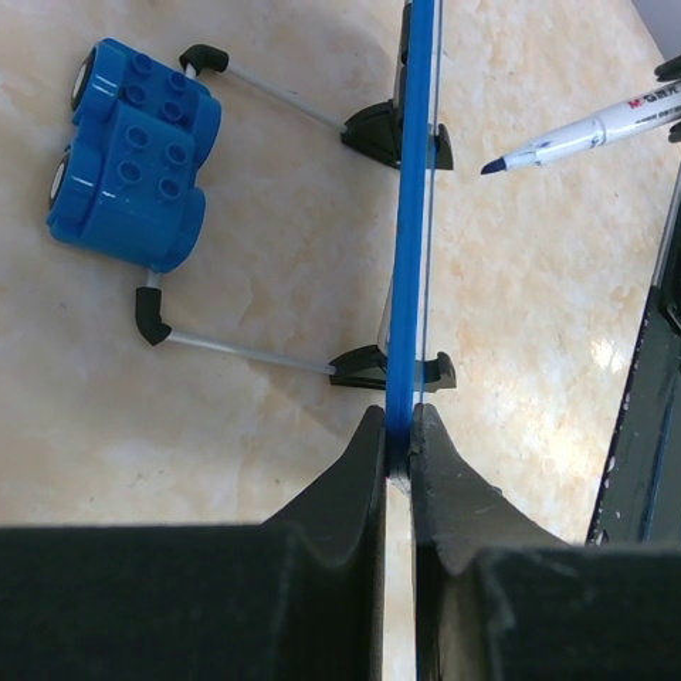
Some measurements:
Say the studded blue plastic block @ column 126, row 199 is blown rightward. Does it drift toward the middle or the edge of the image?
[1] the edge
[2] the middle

2

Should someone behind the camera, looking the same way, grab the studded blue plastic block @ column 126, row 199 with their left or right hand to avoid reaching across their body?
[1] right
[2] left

2

